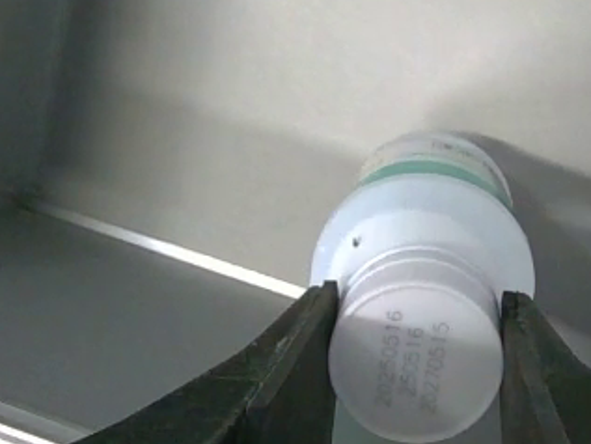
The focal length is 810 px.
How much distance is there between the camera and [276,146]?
0.867 feet

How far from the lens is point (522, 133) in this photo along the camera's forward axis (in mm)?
236

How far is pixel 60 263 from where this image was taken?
256 millimetres

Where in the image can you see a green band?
[431, 170]

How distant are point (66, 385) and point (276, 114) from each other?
0.359 ft

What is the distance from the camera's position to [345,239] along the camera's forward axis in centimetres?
15.4

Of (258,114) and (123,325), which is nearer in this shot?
(123,325)

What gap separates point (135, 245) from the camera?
0.285 m

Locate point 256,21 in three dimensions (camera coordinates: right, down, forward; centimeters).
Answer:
(-1.1, -6.2, 25.7)

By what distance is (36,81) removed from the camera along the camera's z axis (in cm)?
28.1

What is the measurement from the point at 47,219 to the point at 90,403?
0.121 m

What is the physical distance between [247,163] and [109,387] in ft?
0.324

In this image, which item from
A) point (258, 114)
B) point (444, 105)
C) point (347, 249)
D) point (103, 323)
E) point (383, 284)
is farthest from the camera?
point (258, 114)

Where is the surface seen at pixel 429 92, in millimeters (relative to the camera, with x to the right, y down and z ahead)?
(41, -39, 243)

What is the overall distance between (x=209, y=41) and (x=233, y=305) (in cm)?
8.3

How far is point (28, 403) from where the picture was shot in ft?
0.587

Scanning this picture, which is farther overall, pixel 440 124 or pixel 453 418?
pixel 440 124

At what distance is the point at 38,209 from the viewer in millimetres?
296
